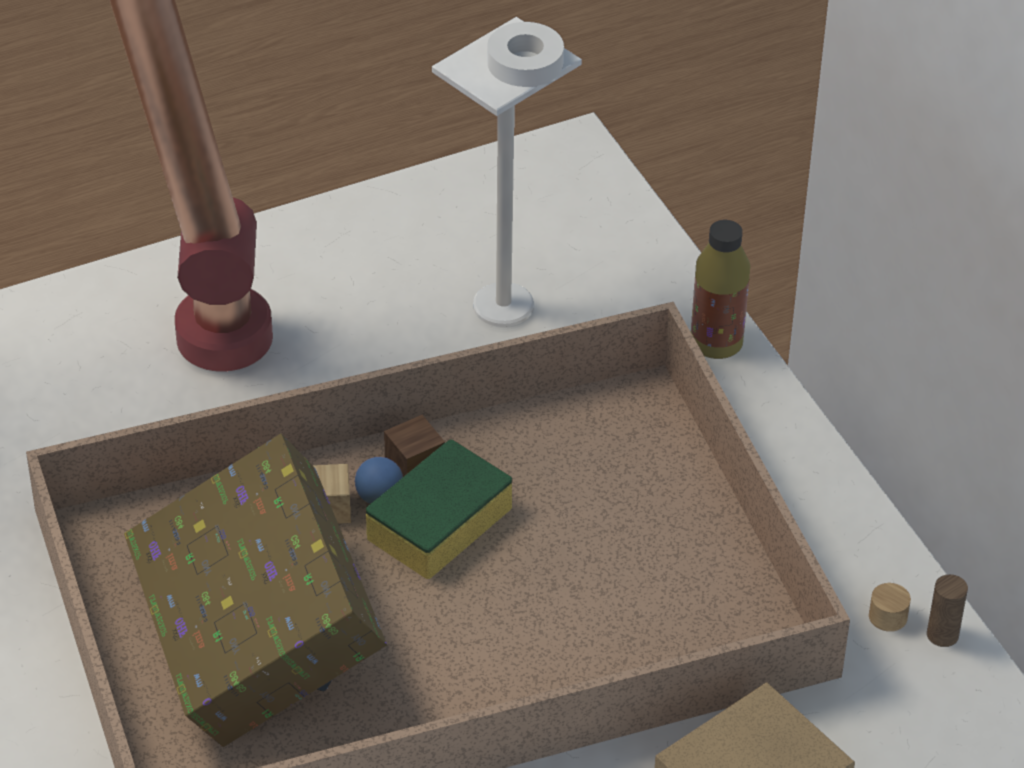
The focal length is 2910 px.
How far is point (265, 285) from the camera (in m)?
2.77
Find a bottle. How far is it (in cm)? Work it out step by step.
Pixel: (721, 292)
Opposite edges: (694, 287), (747, 291)
Span in pixels = √((747 - 694)² + (291 - 287)²) = 53 px
Real span ≈ 4.8 cm
Distance from the camera = focal length × real span / span in pixels = 2910 × 4.8 / 53 = 263.5 cm
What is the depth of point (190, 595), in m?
2.40
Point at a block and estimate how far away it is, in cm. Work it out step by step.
Pixel: (411, 443)
Opposite edges: (388, 458), (430, 424)
Span in pixels = √((430 - 388)² + (458 - 424)²) = 54 px
Real span ≈ 4.8 cm
Distance from the camera = focal length × real span / span in pixels = 2910 × 4.8 / 54 = 258.7 cm
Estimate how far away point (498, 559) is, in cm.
252.7
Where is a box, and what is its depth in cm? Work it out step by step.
Pixel: (253, 591)
Opposite edges: (162, 646), (341, 534)
Span in pixels = √((341 - 162)² + (646 - 534)²) = 211 px
Real span ≈ 17.3 cm
Distance from the camera = focal length × real span / span in pixels = 2910 × 17.3 / 211 = 238.6 cm
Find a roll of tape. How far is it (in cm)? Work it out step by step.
Pixel: (525, 66)
Opposite edges: (487, 54), (563, 54)
Span in pixels = 563 - 487 = 76 px
Real span ≈ 6.6 cm
Distance from the camera = focal length × real span / span in pixels = 2910 × 6.6 / 76 = 252.7 cm
